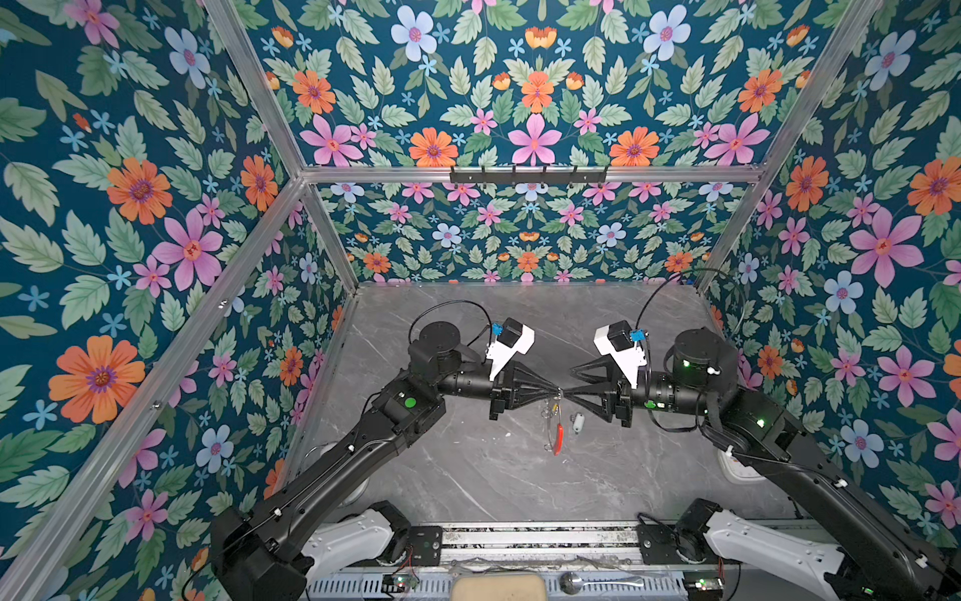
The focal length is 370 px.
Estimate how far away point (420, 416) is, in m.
0.503
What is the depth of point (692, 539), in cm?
65.4
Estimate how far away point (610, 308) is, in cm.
117.5
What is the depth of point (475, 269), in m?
1.226
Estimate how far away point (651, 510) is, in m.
0.802
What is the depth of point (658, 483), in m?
0.839
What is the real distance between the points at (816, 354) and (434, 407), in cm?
85.5
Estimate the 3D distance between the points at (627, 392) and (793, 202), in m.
0.751
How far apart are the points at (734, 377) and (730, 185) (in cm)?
75.6
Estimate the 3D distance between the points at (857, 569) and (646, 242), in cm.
87.9
